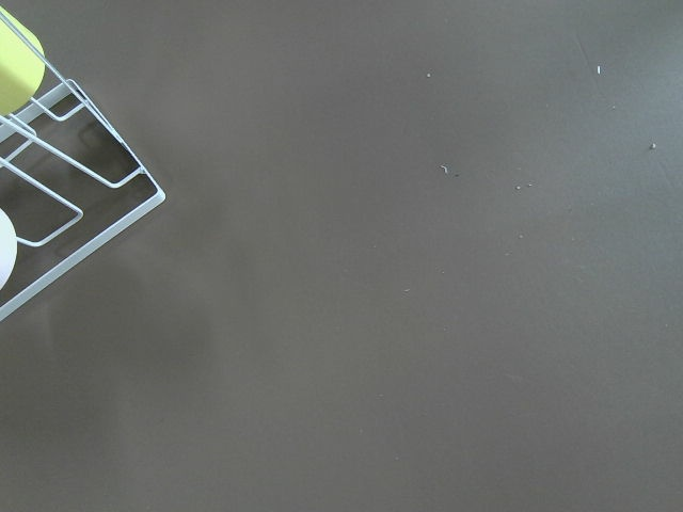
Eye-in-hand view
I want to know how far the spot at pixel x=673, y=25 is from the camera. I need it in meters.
0.439 meters.
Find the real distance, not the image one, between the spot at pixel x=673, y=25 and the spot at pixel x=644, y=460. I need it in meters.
0.372 meters.
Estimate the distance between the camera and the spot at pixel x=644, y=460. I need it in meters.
0.354 meters.
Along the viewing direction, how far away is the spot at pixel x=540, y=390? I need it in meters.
0.365 meters.
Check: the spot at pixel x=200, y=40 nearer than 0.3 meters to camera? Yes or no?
No.
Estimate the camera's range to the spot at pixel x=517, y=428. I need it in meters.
0.359 meters.
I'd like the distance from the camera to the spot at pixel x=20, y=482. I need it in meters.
0.348 meters.
